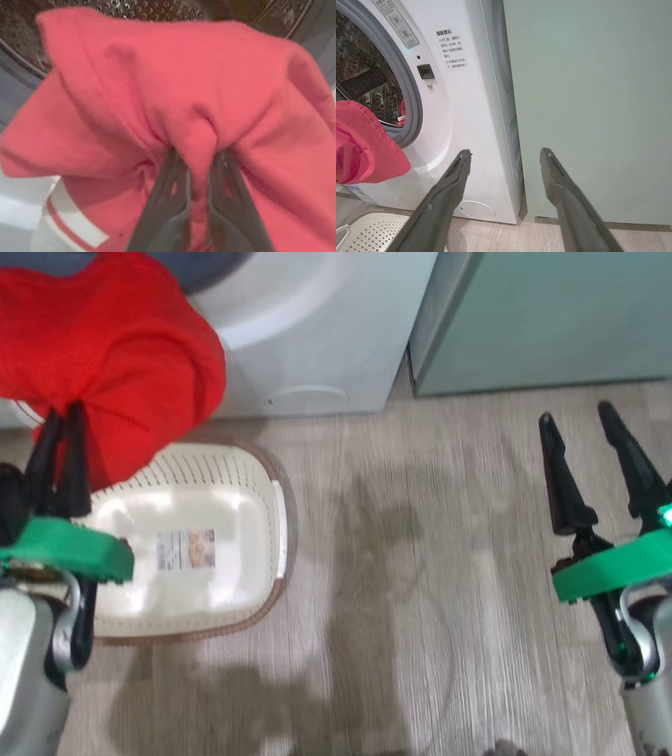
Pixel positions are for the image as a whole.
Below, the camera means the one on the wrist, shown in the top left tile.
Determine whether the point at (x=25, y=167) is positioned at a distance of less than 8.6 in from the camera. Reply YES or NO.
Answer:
YES
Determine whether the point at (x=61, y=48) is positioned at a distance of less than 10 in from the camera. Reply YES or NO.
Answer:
YES
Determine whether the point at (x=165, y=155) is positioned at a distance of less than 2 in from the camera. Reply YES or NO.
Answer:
NO
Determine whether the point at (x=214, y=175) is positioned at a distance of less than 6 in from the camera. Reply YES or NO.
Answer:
YES
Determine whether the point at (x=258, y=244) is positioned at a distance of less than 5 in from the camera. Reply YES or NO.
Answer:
YES
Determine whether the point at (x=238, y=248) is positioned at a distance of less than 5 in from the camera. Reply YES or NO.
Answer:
YES
